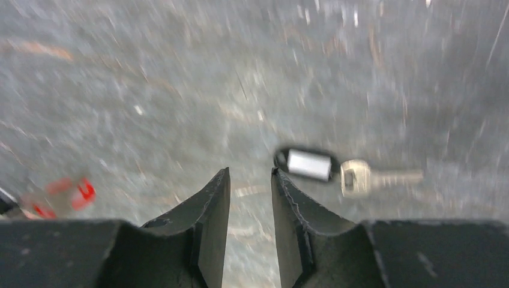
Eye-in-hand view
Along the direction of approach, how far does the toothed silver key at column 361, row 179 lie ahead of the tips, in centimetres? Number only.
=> 1.5
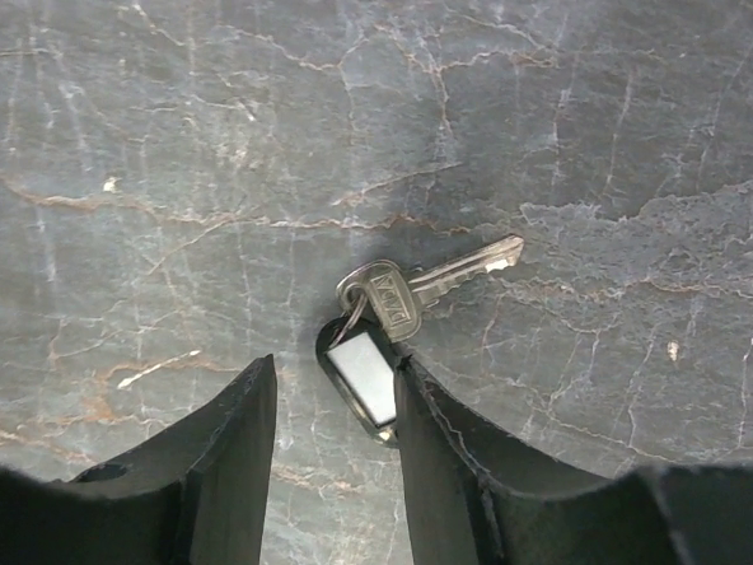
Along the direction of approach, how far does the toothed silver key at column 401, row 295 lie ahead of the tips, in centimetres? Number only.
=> 2.1
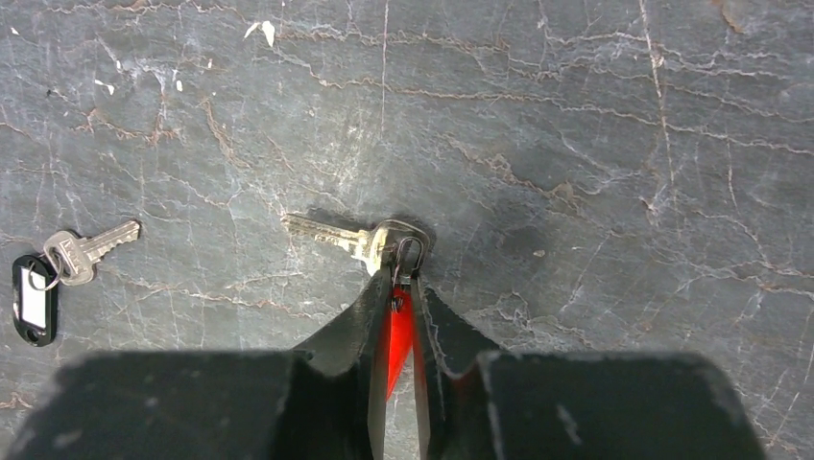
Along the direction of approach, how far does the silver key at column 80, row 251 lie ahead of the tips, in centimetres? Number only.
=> 2.6
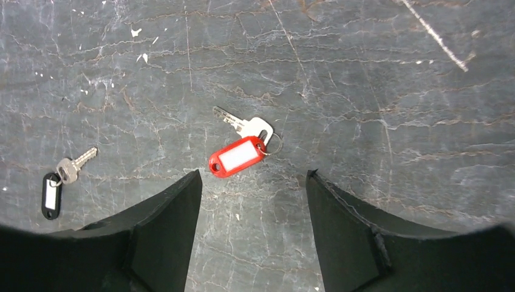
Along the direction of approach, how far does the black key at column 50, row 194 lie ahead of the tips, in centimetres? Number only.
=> 4.6
